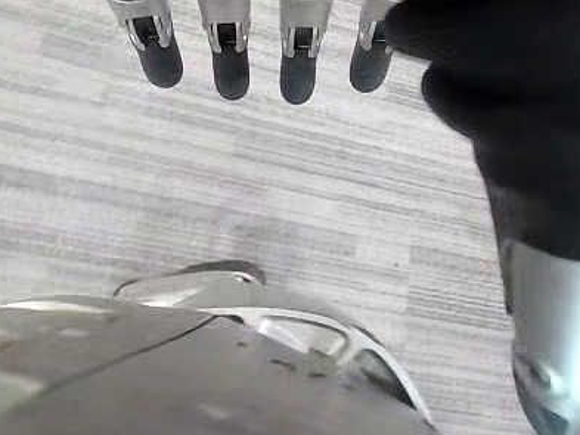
the surface at <273, 279> to the surface at <331, 189> straight line: 13 cm.
the surface at <331, 189> depth value: 54 cm.
camera depth of the surface at <204, 171>: 51 cm.
point-to-point distance the surface at <204, 171>–the surface at <415, 99>: 29 cm.
depth at the surface at <428, 270>: 57 cm.
the surface at <415, 99> depth: 58 cm.
distance camera to the surface at <64, 270>: 47 cm.
